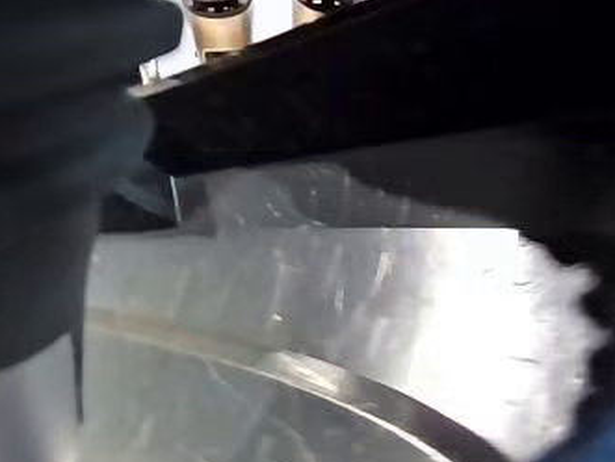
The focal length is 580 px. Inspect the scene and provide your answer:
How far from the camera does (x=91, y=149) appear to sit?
6.3 cm

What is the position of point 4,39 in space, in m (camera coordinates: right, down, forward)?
(-0.026, -0.017, 0.050)

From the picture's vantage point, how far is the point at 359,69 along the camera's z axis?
0.413ft

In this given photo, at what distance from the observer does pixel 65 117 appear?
2.33 inches

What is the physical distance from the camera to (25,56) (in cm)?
5.2

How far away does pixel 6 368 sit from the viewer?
0.07 metres

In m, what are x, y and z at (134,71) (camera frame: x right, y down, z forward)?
(-0.019, -0.018, 0.066)

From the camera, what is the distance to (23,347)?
0.223ft

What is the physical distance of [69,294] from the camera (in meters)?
0.07

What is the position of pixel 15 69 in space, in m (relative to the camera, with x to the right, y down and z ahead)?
(-0.026, -0.014, 0.052)

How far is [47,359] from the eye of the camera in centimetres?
7.1

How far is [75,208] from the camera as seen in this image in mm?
64
